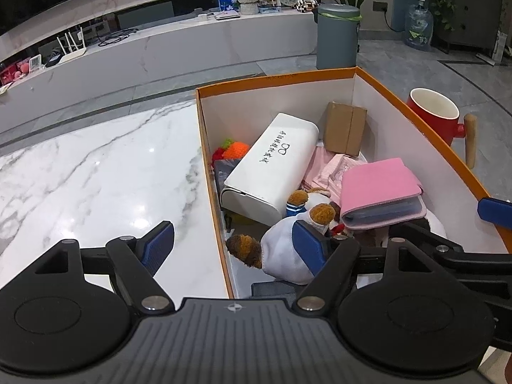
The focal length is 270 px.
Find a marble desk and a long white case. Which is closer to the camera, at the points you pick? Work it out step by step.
Marble desk: pixel (66, 180), depth ≈ 36.9 cm
Long white case: pixel (269, 163), depth ≈ 25.0 cm
Comparison: 25.0 < 36.9
Closer: long white case
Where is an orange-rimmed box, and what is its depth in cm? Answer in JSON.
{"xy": [269, 81], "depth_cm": 29.8}
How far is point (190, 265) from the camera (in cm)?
25.5
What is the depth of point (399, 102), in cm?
24.1
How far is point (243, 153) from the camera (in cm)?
31.2
